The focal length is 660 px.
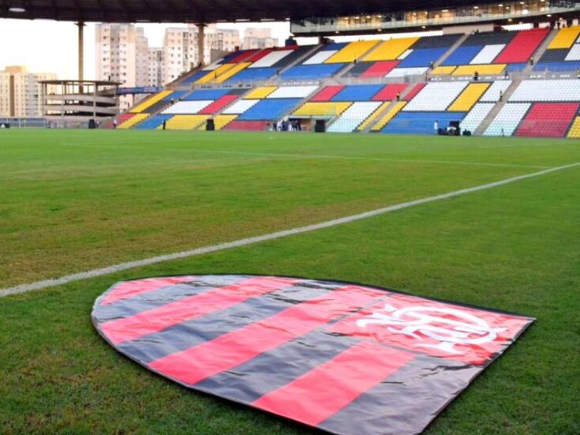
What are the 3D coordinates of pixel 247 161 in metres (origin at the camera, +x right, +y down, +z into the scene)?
(-1.00, -1.32, 15.47)

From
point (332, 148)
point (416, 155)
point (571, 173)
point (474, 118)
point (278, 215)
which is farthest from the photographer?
point (474, 118)

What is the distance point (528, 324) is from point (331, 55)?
58104mm

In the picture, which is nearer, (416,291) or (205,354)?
(205,354)

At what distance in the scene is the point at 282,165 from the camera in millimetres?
14673

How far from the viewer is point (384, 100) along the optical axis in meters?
48.4

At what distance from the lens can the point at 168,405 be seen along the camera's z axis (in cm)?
258

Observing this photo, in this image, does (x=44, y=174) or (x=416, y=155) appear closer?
(x=44, y=174)

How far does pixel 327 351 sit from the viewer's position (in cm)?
326

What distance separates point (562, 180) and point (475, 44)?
44.7 m

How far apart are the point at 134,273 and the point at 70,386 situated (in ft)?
6.69

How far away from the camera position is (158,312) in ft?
12.6

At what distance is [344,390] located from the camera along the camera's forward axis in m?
2.80

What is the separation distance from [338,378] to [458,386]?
518mm

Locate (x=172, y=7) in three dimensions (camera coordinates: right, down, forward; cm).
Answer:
(-1092, -1948, 6014)

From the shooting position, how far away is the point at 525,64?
47.2 m

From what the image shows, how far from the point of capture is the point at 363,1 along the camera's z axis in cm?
5695

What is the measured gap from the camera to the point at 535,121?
39878 millimetres

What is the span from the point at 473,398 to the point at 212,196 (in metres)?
6.53

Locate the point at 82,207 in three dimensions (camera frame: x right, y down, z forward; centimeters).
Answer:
(-249, -12, 774)

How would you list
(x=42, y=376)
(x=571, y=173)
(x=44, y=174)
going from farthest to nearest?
1. (x=571, y=173)
2. (x=44, y=174)
3. (x=42, y=376)

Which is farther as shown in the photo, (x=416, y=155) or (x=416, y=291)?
(x=416, y=155)

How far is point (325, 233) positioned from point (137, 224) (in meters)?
1.92
